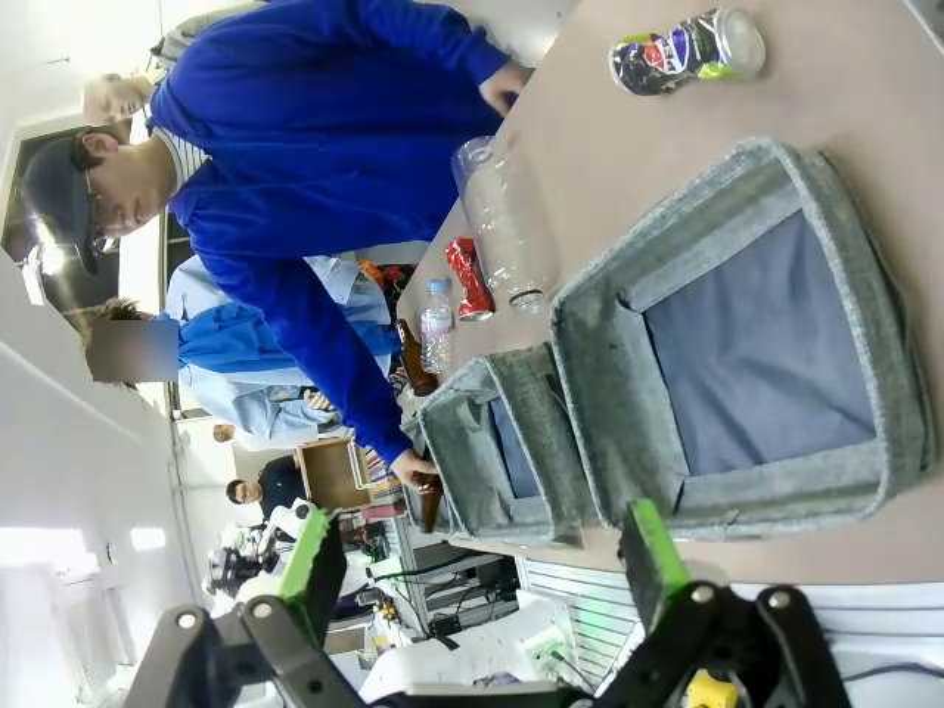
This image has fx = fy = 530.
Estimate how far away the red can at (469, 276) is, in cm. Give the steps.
Real span ≈ 12.6 cm
Edge pixels: (461, 238), (478, 318)
Span in the image = √((478 - 461)² + (318 - 238)²) = 82 px
Depth = focal length × real span / span in the image = 530 × 12.6 / 82 = 81.4 cm
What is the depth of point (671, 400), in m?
0.461
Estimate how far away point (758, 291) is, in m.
0.352
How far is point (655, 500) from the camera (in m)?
0.464
